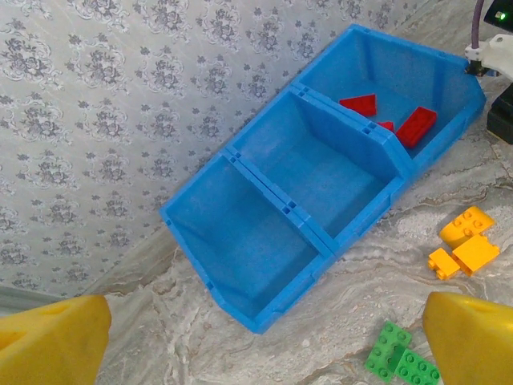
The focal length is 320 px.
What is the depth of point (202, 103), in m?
0.54
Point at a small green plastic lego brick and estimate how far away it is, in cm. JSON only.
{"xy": [394, 338], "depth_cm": 38.1}
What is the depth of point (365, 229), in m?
0.45
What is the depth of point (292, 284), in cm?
42.8
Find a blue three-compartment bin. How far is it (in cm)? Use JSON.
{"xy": [310, 174], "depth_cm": 56.0}
